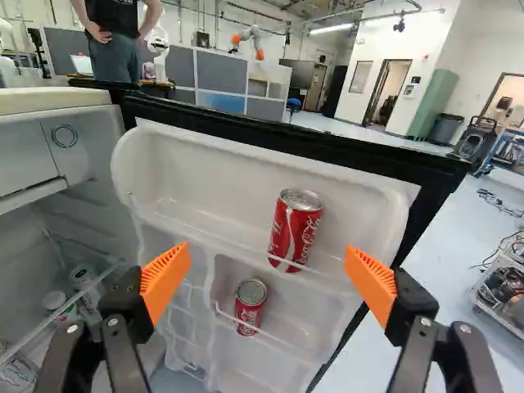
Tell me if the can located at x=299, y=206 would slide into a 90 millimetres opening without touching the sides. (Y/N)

Y

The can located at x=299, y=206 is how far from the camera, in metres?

0.220

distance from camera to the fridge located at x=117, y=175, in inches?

11.0

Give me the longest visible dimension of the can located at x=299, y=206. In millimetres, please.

88

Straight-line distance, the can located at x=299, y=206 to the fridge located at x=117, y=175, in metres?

0.261

